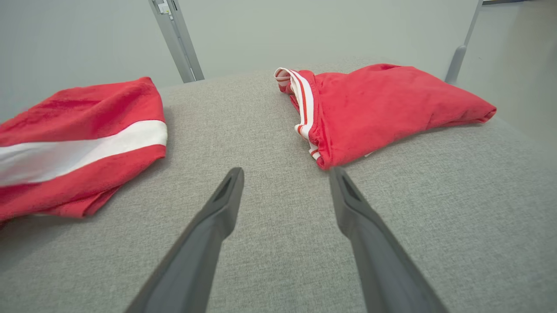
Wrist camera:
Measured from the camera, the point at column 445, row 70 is 0.838 m away.
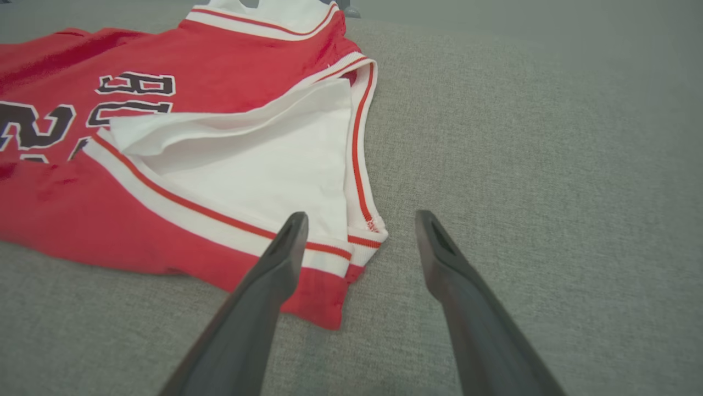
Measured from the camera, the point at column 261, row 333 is 0.068 m away.
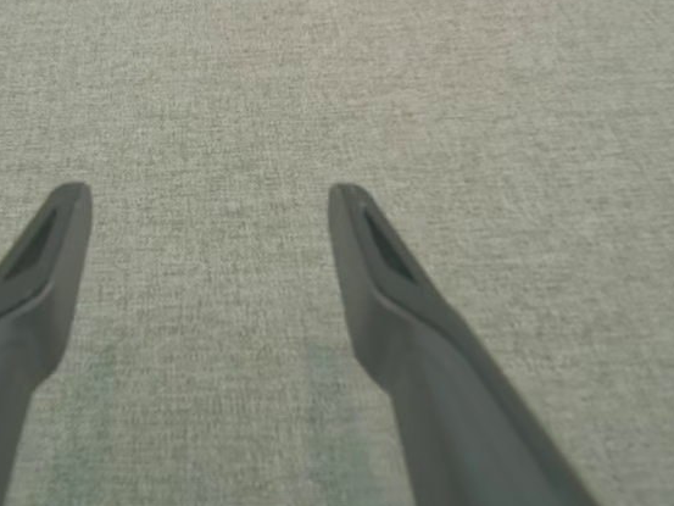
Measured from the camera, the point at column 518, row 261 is 0.159 m away.
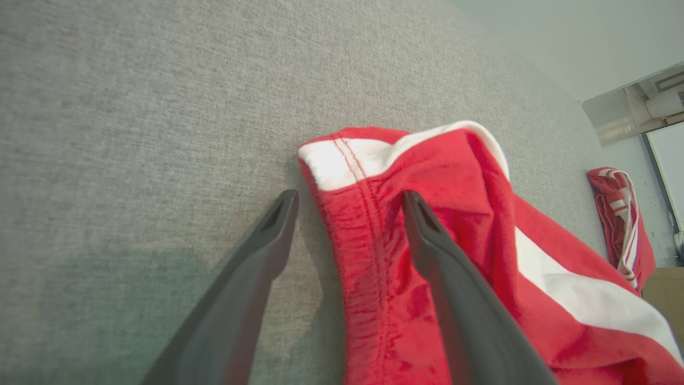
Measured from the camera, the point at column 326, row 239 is 0.118 m away.
